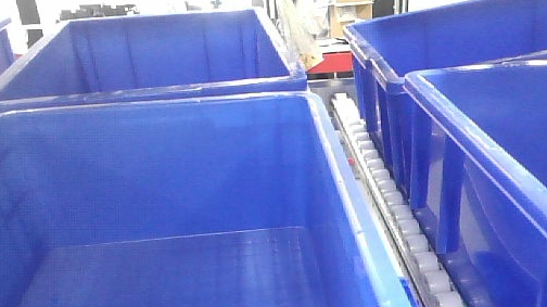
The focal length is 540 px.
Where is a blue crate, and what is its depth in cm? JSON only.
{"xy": [186, 55], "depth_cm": 101.2}
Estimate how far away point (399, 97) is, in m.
0.64
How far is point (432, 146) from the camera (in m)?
0.56
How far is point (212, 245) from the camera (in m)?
0.61
